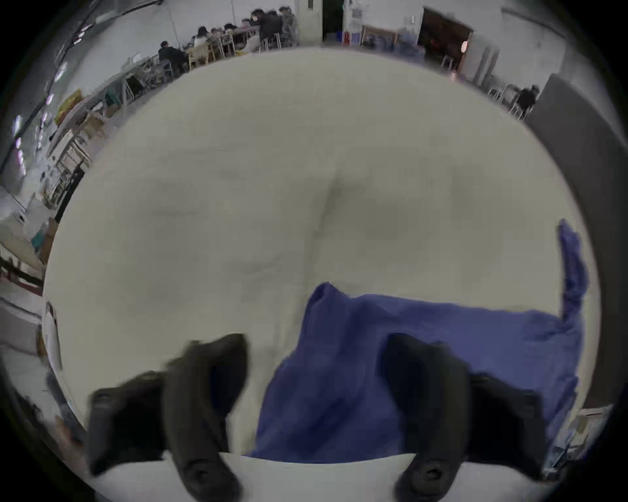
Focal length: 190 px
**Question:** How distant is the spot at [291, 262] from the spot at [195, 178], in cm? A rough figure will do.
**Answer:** Around 16 cm, point to point.

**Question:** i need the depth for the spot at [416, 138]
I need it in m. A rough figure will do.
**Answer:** 0.20 m or so.

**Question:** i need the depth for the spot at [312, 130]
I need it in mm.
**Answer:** I'd say 200 mm.

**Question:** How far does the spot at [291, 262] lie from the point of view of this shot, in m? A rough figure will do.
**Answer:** Maybe 0.14 m.

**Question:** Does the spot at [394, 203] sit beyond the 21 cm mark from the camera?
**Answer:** no

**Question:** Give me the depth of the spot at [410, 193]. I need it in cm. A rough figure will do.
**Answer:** About 16 cm.

